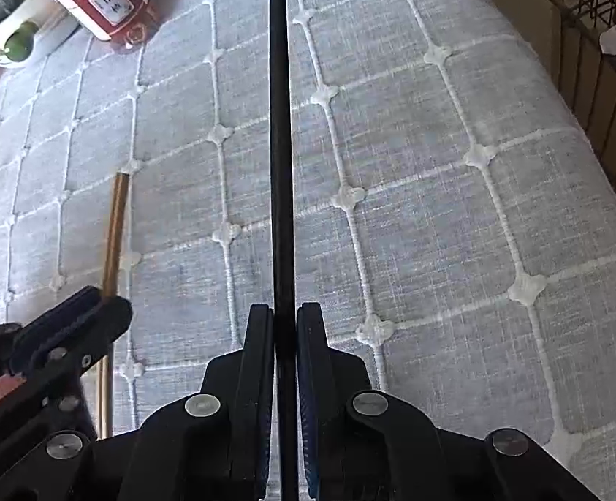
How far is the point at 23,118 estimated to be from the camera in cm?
37.6

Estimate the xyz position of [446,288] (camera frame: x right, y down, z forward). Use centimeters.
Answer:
(6.2, 1.8, 19.5)

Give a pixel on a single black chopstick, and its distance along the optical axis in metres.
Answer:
[281,127], 0.148 metres

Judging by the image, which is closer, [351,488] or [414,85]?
[351,488]

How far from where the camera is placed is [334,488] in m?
0.070

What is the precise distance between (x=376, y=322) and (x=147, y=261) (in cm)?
14.5

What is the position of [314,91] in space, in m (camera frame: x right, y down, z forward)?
(0.004, -0.095, 0.257)

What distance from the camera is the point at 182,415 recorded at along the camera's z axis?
0.258 ft

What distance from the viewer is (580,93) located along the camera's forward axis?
0.385 metres

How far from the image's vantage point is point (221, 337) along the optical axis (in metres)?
0.231

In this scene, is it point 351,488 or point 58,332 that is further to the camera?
point 58,332

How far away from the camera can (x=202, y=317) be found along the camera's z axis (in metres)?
0.239

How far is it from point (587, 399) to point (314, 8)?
11.12 inches

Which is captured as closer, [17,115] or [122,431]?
[122,431]

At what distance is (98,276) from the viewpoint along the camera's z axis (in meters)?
0.276

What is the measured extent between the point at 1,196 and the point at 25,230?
7.0 centimetres

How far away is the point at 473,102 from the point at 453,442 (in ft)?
0.620

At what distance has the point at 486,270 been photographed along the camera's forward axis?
190mm
